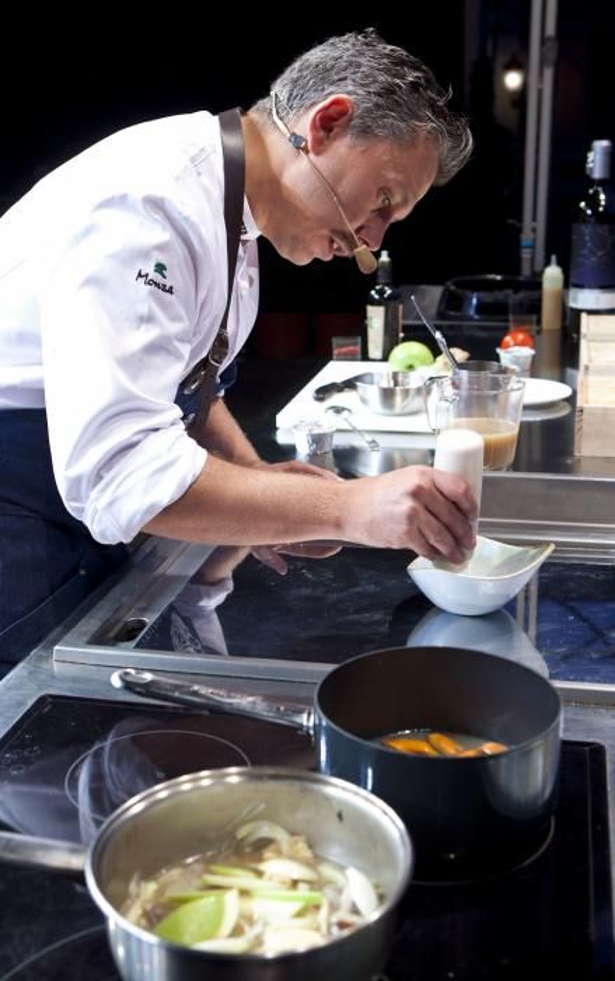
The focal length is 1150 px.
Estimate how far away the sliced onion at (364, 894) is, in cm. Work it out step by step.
Opposite edges: (348, 867), (372, 917)
True span ≈ 3.7 cm
Span in pixels = √((372 - 348)² + (917 - 867)²) = 55 px
Depth = focal length × true span / span in pixels = 1150 × 3.7 / 55 = 77.4 cm
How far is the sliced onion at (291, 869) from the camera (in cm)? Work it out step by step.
Opposite edges: (257, 868), (316, 871)
True span ≈ 4.2 cm
Span in pixels = √((316 - 257)² + (871 - 868)²) = 59 px
Depth = focal length × true span / span in pixels = 1150 × 4.2 / 59 = 81.9 cm
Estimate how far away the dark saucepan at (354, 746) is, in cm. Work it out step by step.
Opposite edges: (118, 687), (554, 687)
True span ≈ 35.2 cm
Span in pixels = 554 - 118 = 436 px
Depth = focal length × true span / span in pixels = 1150 × 35.2 / 436 = 92.8 cm
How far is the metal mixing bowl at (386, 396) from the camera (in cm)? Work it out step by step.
Opposite edges: (356, 392), (425, 392)
True span ≈ 13.7 cm
Span in pixels = 425 - 356 = 69 px
Depth = focal length × true span / span in pixels = 1150 × 13.7 / 69 = 228.3 cm
